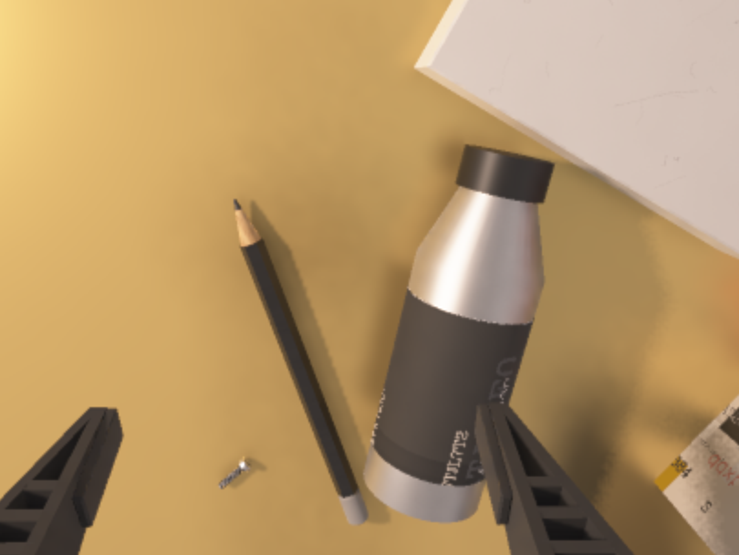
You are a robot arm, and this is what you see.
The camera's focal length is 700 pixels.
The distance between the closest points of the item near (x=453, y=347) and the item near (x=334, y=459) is 0.01 m.
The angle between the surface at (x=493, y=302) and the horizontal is 3°.
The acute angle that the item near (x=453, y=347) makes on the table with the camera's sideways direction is 78°.
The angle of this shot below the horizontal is 74°.
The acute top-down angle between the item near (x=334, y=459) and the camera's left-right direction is 72°.
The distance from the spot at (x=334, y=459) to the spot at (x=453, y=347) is 0.08 m.
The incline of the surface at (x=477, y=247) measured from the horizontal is 30°.
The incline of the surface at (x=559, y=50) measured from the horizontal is 0°.
